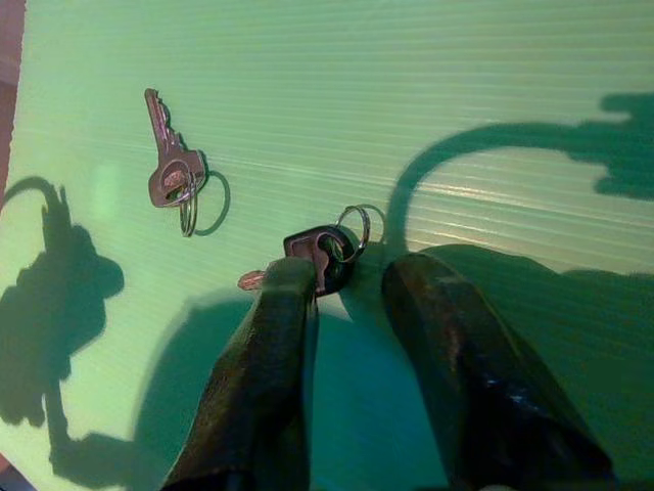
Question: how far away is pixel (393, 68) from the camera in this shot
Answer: approx. 11.3 centimeters

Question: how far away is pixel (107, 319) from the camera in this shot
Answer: approx. 17.9 centimeters

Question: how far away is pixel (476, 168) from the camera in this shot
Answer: approx. 10.3 centimeters

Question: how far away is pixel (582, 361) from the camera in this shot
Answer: approx. 8.9 centimeters

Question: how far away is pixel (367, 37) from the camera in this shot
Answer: approx. 11.7 centimeters

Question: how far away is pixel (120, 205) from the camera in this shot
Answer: approx. 17.6 centimeters

